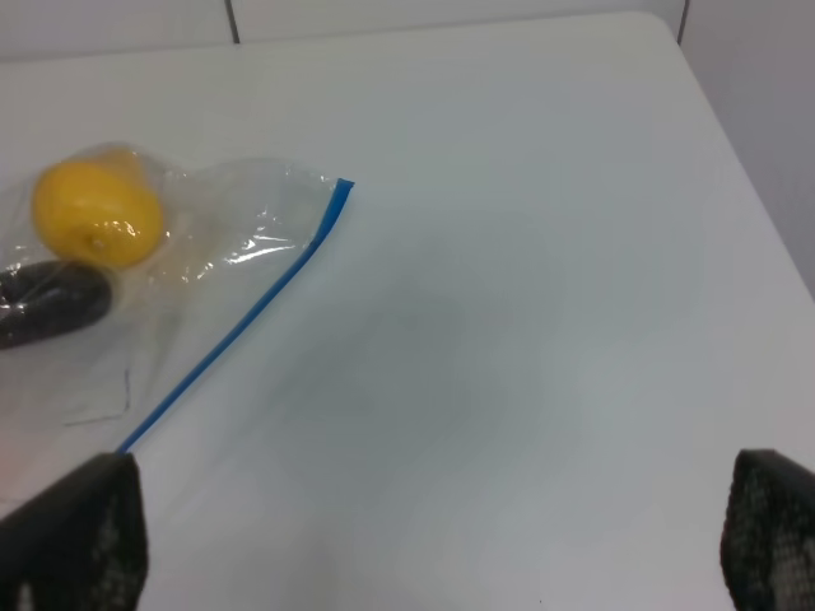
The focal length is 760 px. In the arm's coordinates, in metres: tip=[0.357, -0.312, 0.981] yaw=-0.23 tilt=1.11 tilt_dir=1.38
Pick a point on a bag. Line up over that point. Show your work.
Bag: at (190, 274)
Where the gripper would land: below the picture
Offset right in the picture ≈ -0.170 m
Offset up in the picture ≈ 0.307 m
Picture right, in the arm's axes = (cos(yaw), sin(yaw)) = (cos(-0.23), sin(-0.23)) = (0.974, -0.228)
Picture up, in the arm's axes = (-sin(yaw), cos(yaw)) = (0.228, 0.974)
Move = offset right × picture right + offset up × picture up = -0.170 × (0.974, -0.228) + 0.307 × (0.228, 0.974) = (-0.096, 0.338) m
Goal = tip + move = (0.357, -0.312) + (-0.096, 0.338) = (0.261, 0.026) m
Length of the move = √((-0.096)² + 0.338²) = 0.351 m
Already lined up (within 0.02 m)? 0.351 ≥ 0.02, so no
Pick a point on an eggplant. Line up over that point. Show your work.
Eggplant: at (46, 302)
Where the gripper would land: below the picture
Offset right in the picture ≈ -0.254 m
Offset up in the picture ≈ 0.277 m
Picture right, in the arm's axes = (cos(yaw), sin(yaw)) = (cos(-0.23), sin(-0.23)) = (0.974, -0.228)
Picture up, in the arm's axes = (-sin(yaw), cos(yaw)) = (0.228, 0.974)
Move = offset right × picture right + offset up × picture up = -0.254 × (0.974, -0.228) + 0.277 × (0.228, 0.974) = (-0.184, 0.328) m
Goal = tip + move = (0.357, -0.312) + (-0.184, 0.328) = (0.173, 0.016) m
Length of the move = √((-0.184)² + 0.328²) = 0.376 m
Already lined up (within 0.02 m)? 0.376 ≥ 0.02, so no
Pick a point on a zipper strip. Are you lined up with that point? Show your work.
Zipper strip: at (241, 326)
Where the gripper would land: below the picture
Offset right in the picture ≈ -0.128 m
Offset up in the picture ≈ 0.258 m
Picture right, in the arm's axes = (cos(yaw), sin(yaw)) = (cos(-0.23), sin(-0.23)) = (0.974, -0.228)
Picture up, in the arm's axes = (-sin(yaw), cos(yaw)) = (0.228, 0.974)
Move = offset right × picture right + offset up × picture up = -0.128 × (0.974, -0.228) + 0.258 × (0.228, 0.974) = (-0.066, 0.280) m
Goal = tip + move = (0.357, -0.312) + (-0.066, 0.280) = (0.291, -0.032) m
Length of the move = √((-0.066)² + 0.280²) = 0.288 m
Lined up (within 0.02 m)? 0.288 ≥ 0.02, so no
